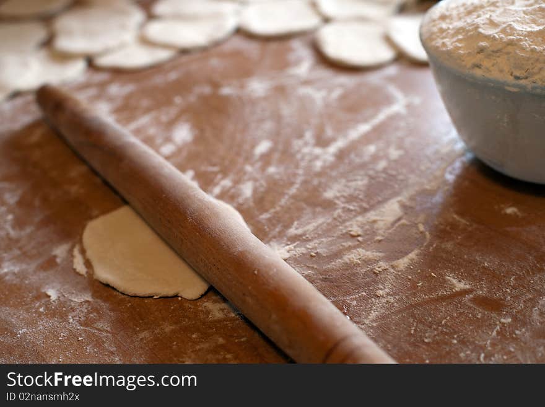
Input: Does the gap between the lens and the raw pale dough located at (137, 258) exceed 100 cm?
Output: No
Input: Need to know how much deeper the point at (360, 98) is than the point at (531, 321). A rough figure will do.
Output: The extra depth of the point at (360, 98) over the point at (531, 321) is 23 cm.
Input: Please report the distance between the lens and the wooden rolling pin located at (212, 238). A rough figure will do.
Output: The depth at the wooden rolling pin located at (212, 238) is 53 cm.
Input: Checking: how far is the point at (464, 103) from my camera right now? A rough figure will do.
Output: Measured from the camera, the point at (464, 103) is 57 cm away.
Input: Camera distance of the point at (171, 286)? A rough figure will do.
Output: The point at (171, 286) is at a depth of 55 cm.
